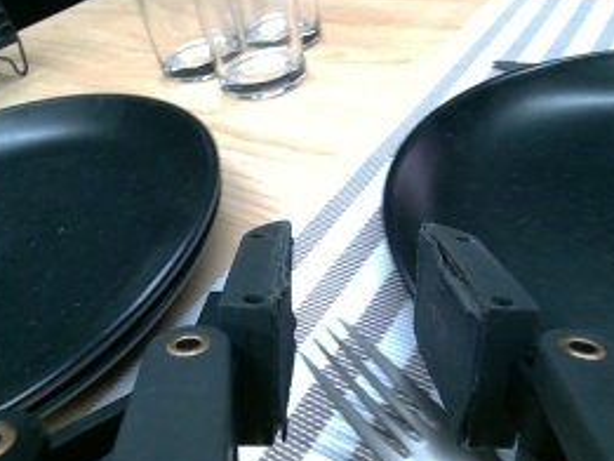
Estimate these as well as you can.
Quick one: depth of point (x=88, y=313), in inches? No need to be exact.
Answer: 7 in.
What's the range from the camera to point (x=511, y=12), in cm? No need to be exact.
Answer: 36 cm.
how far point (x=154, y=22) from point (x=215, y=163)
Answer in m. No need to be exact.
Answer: 0.19 m.
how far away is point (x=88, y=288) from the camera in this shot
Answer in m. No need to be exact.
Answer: 0.19 m.
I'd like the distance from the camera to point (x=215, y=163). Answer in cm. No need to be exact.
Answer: 20 cm.
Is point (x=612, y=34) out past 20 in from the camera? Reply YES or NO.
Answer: NO.
